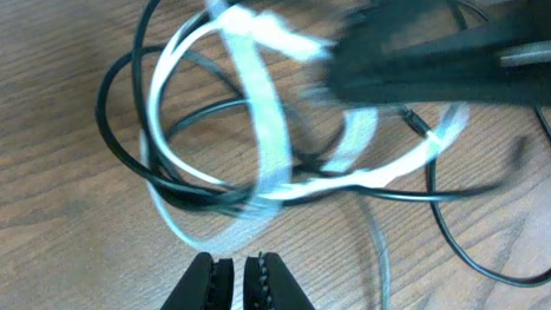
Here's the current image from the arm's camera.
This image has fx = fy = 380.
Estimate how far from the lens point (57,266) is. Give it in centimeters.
23.9 cm
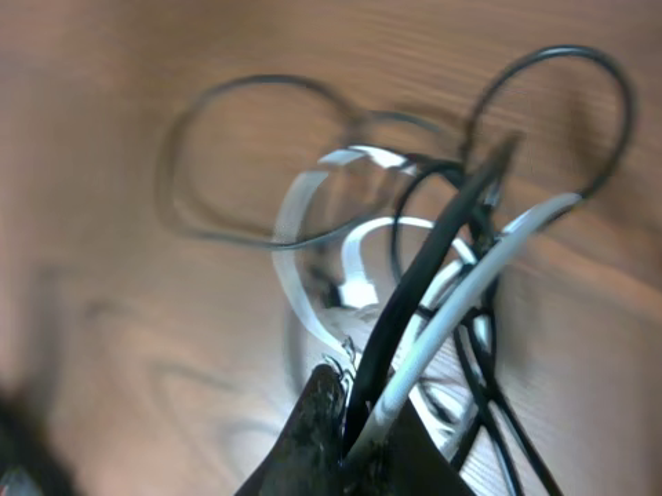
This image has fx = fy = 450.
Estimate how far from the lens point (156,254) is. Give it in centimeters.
42.6 cm
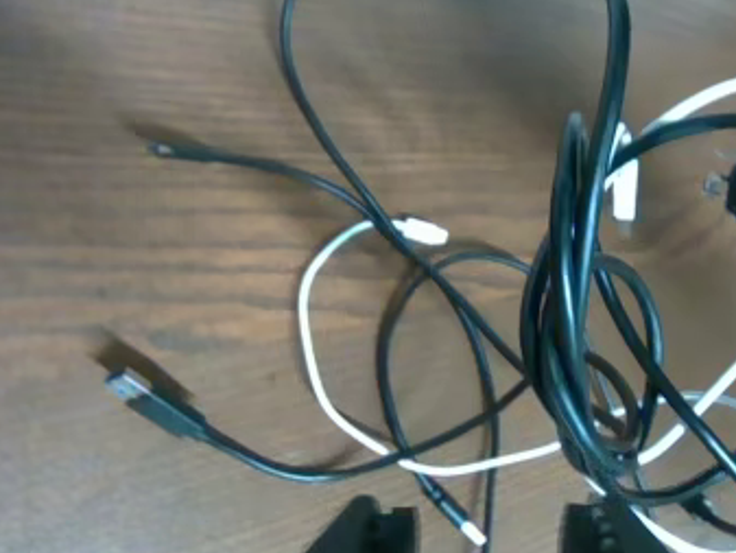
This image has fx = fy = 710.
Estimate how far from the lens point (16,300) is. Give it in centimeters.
29.3 cm
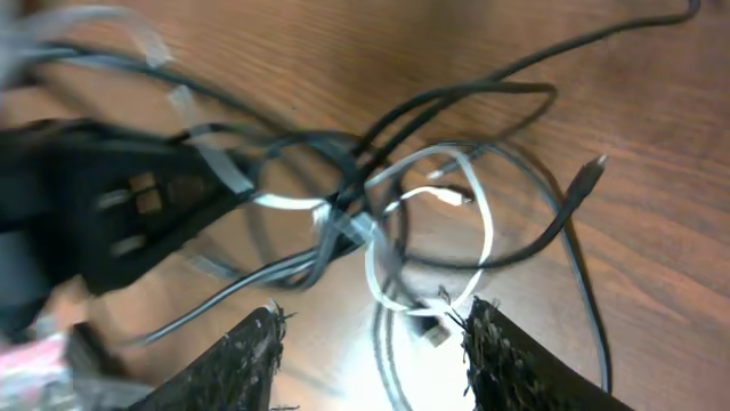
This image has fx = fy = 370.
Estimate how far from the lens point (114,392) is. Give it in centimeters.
47.3 cm
